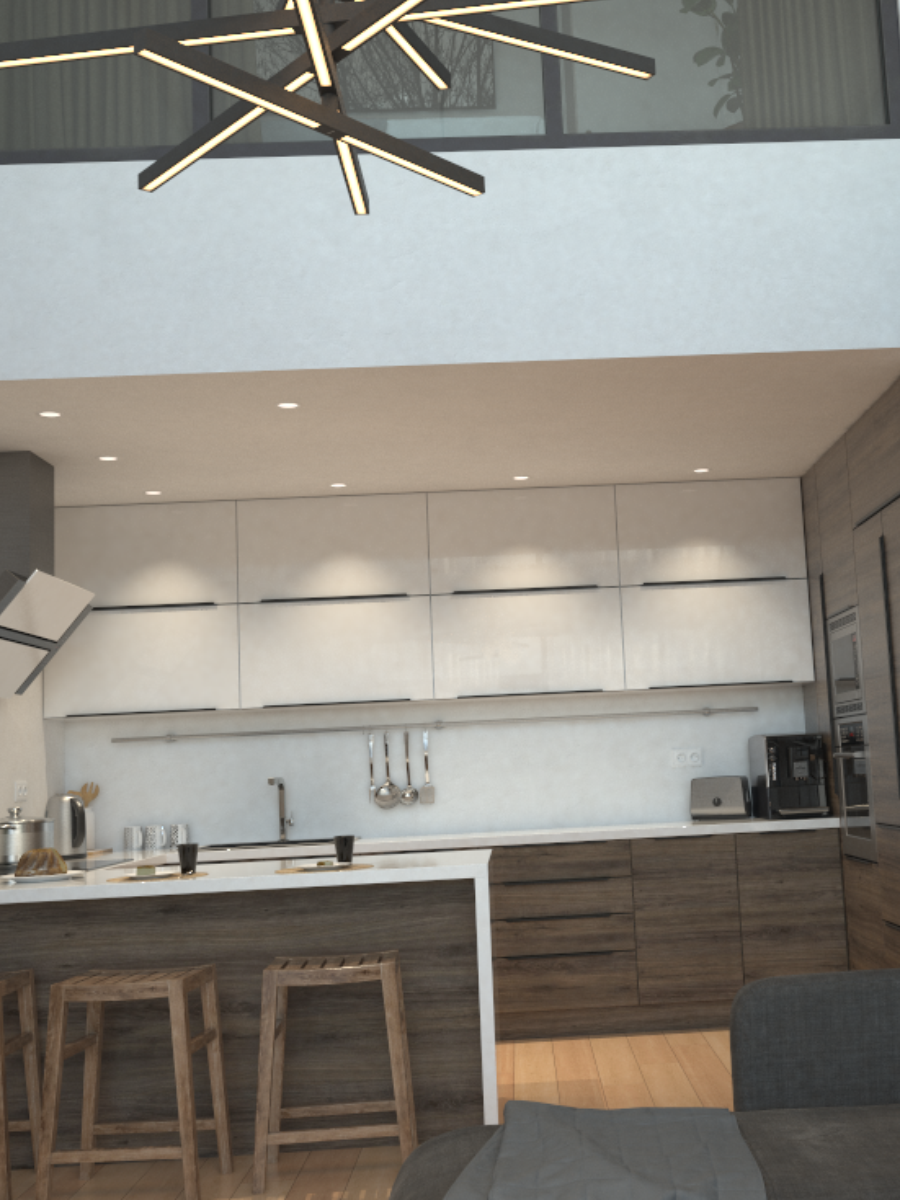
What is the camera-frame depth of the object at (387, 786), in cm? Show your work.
Opposite edges: (408, 730), (408, 805)
Real span across the line of sight: about 34.8 cm
Apparent span = 805 - 730 = 75 px
Focal length: about 1450 px
Depth = focal length * real span / apparent span = 1450 * 34.8 / 75 = 672.8 cm
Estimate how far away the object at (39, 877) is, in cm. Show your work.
Opposite edges: (3, 880), (86, 874)
Real span across the line of sight: about 26.9 cm
Apparent span = sqrt((86 - 3)^2 + (880 - 874)^2) = 83 px
Depth = focal length * real span / apparent span = 1450 * 26.9 / 83 = 469.9 cm
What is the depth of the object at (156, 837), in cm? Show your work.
Opposite edges: (123, 840), (188, 838)
Real span across the line of sight: about 29.9 cm
Apparent span = sqrt((188 - 123)^2 + (840 - 838)^2) = 65 px
Depth = focal length * real span / apparent span = 1450 * 29.9 / 65 = 667.0 cm
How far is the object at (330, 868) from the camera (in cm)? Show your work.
Opposite edges: (277, 870), (372, 865)
Real span across the line of sight: about 29.7 cm
Apparent span = sqrt((372 - 277)^2 + (870 - 865)^2) = 95 px
Depth = focal length * real span / apparent span = 1450 * 29.7 / 95 = 453.3 cm
